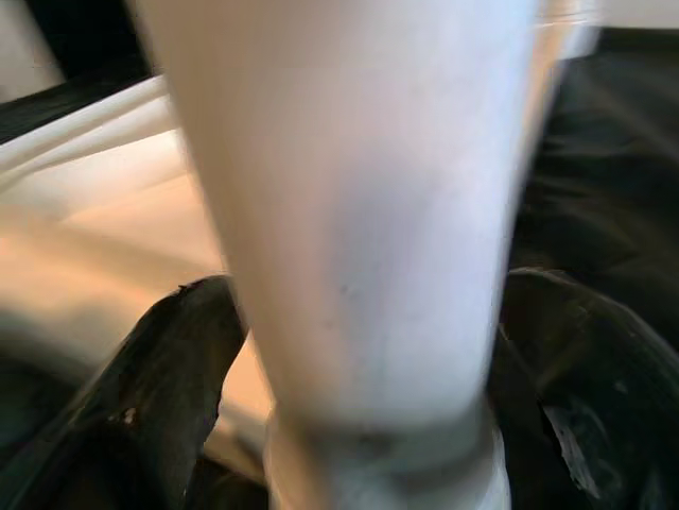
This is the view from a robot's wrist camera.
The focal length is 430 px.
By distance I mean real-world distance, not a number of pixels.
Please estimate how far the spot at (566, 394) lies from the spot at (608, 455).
1 cm
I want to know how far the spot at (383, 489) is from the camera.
7 cm
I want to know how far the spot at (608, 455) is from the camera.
6 cm
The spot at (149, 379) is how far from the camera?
6 cm
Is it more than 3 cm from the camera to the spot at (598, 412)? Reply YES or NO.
YES
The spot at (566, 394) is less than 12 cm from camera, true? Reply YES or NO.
YES
